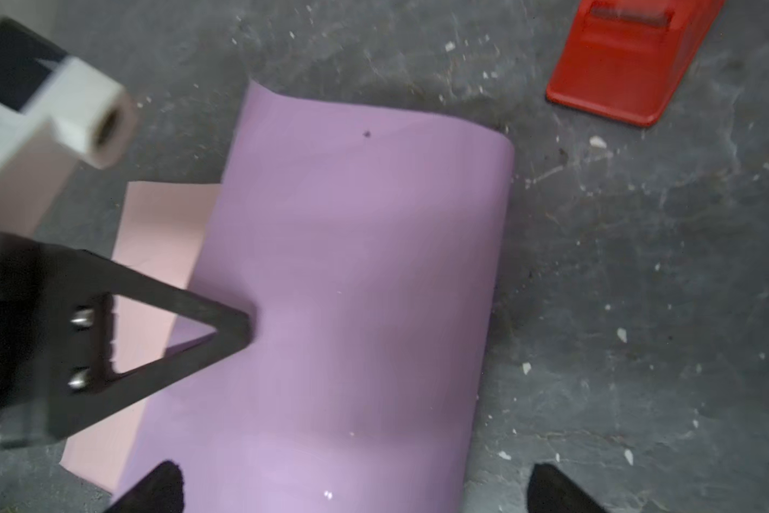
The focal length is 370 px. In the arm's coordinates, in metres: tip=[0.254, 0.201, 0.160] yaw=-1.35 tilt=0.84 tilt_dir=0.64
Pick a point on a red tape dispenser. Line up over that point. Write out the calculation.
Red tape dispenser: at (642, 40)
Spot straight below the gripper: (423, 440)
Error right in the picture ≈ 0.109 m
Error up in the picture ≈ 0.161 m
Picture right, in the arm's axes = (cos(yaw), sin(yaw)) = (cos(-1.35), sin(-1.35)) = (0.219, -0.976)
Picture up, in the arm's axes = (-sin(yaw), cos(yaw)) = (0.976, 0.219)
Move = error right × picture right + error up × picture up = 0.109 × (0.219, -0.976) + 0.161 × (0.976, 0.219) = (0.181, -0.071) m
New position = tip + move = (0.254, 0.201) + (0.181, -0.071) = (0.435, 0.130) m
Distance to move = √(0.181² + (-0.071)²) = 0.194 m
Lined up before moving (within 0.02 m)? 0.194 ≥ 0.02, so no
